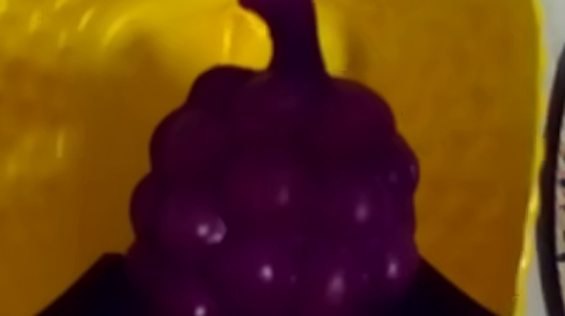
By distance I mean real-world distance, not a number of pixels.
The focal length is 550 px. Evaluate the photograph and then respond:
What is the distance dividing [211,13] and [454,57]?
0.119m

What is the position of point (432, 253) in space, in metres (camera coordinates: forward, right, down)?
(0.202, 0.058, 0.036)

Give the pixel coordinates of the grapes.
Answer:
[270,229]

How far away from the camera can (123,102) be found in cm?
25.2

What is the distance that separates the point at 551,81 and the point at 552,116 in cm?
2.0

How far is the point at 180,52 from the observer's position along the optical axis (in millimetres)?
254

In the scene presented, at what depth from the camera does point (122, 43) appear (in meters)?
0.251

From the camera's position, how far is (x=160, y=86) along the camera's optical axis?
0.253 metres

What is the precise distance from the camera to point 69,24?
22.6cm

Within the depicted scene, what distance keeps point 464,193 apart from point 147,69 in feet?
0.507

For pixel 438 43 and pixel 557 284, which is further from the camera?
pixel 557 284

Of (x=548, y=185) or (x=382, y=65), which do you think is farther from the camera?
(x=548, y=185)

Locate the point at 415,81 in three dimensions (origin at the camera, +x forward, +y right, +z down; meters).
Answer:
(0.227, 0.057, -0.033)

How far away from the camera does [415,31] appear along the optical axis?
220 mm

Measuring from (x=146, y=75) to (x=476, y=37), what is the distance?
15.1 cm

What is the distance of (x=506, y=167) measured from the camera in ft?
0.535

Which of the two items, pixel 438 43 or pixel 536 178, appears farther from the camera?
pixel 438 43

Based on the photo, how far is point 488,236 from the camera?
0.550ft
